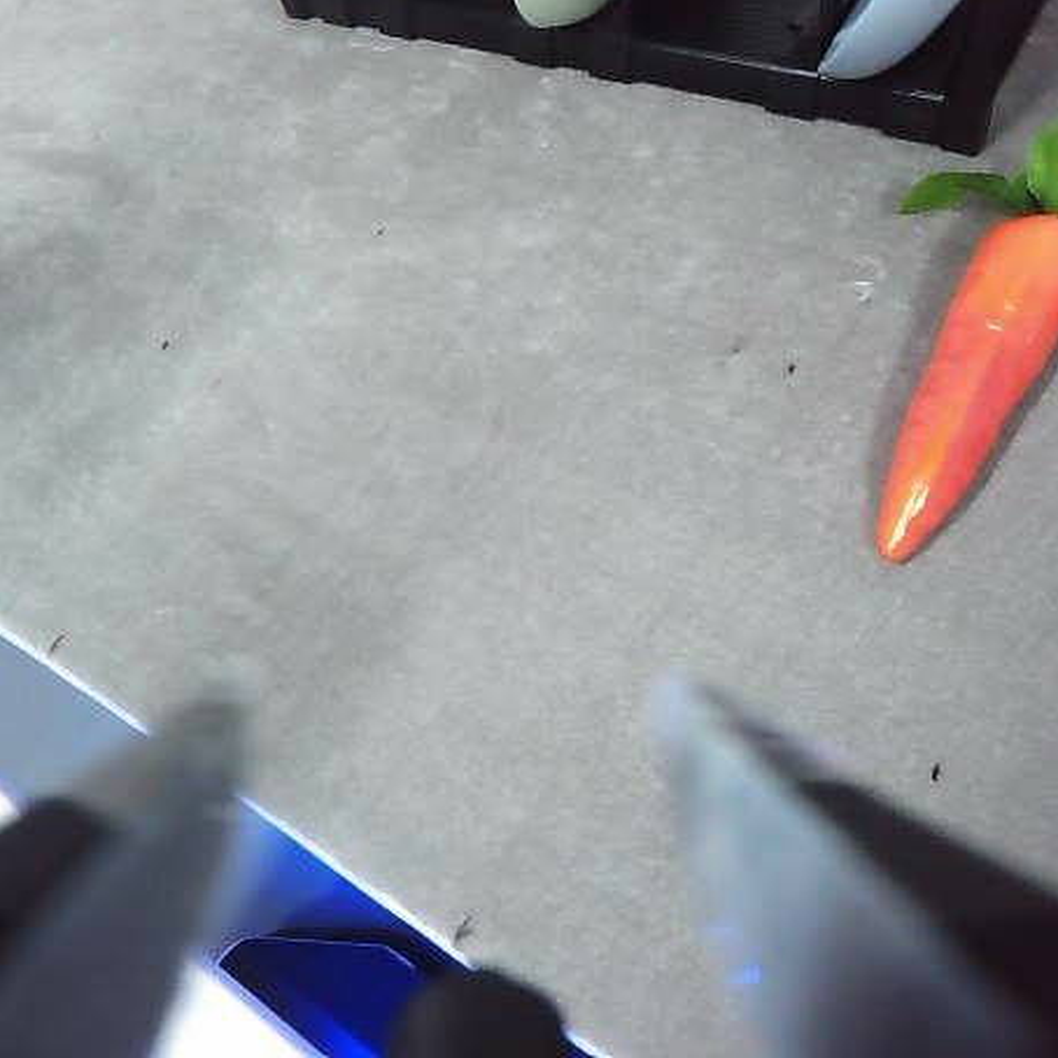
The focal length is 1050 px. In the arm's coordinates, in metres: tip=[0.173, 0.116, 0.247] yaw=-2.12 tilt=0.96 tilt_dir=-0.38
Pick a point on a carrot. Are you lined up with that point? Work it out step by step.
Carrot: at (982, 374)
Where the gripper would land if lowered vertically: (629, 983)
Offset right in the picture ≈ 0.140 m
Offset up in the picture ≈ 0.187 m
Picture right, in the arm's axes = (cos(yaw), sin(yaw)) = (cos(-2.12), sin(-2.12)) = (-0.522, -0.853)
Picture up, in the arm's axes = (-sin(yaw), cos(yaw)) = (0.853, -0.522)
Move = offset right × picture right + offset up × picture up = 0.140 × (-0.522, -0.853) + 0.187 × (0.853, -0.522) = (0.086, -0.217) m
Target = tip + move = (0.173, 0.116) + (0.086, -0.217) = (0.259, -0.101) m
Length of the move = √(0.086² + (-0.217)²) = 0.233 m
Lined up (within 0.02 m)? 0.233 ≥ 0.02, so no
